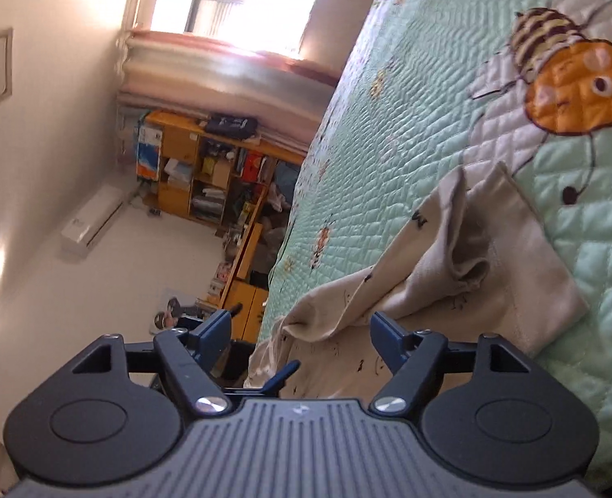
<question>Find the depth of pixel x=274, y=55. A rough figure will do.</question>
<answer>2.1 m.</answer>
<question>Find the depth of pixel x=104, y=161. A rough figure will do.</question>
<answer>2.6 m.</answer>
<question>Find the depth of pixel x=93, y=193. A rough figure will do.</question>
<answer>2.6 m.</answer>
